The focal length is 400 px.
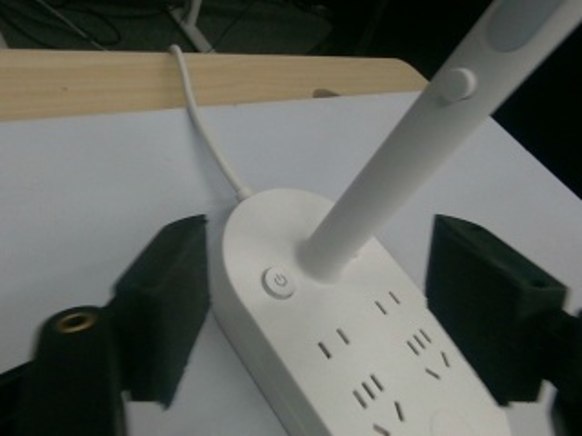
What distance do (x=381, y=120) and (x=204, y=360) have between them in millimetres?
309

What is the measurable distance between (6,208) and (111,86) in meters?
0.146

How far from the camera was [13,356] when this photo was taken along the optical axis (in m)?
0.149

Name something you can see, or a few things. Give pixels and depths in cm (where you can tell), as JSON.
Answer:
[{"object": "round power button", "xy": [279, 280], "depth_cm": 18.4}, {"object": "thin white cord", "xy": [206, 137]}, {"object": "small round knob", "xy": [451, 84], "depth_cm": 12.2}]

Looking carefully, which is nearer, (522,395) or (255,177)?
(522,395)

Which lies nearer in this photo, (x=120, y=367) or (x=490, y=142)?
(x=120, y=367)

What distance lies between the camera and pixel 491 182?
1.392 feet

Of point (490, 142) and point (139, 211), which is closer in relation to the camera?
point (139, 211)

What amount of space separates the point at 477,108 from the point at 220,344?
5.74 inches

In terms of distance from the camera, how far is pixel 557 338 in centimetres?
6.8

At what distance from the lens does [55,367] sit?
0.055 meters

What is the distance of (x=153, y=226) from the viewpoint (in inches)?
8.36

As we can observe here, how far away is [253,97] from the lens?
0.369 meters

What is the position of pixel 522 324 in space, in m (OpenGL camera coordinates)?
(0.041, -0.019, -0.071)

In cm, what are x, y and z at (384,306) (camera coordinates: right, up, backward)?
(4.8, -4.5, -20.4)

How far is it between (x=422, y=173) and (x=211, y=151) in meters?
0.157

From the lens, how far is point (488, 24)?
0.115 metres

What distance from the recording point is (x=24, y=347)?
0.500 feet
